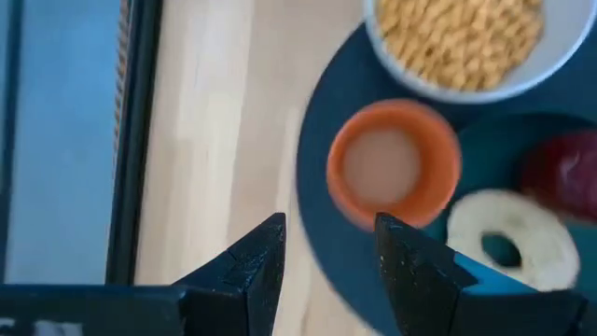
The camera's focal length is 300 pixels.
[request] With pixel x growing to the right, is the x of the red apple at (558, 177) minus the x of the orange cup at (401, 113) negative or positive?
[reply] positive
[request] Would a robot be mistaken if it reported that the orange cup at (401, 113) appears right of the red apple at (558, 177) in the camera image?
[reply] yes
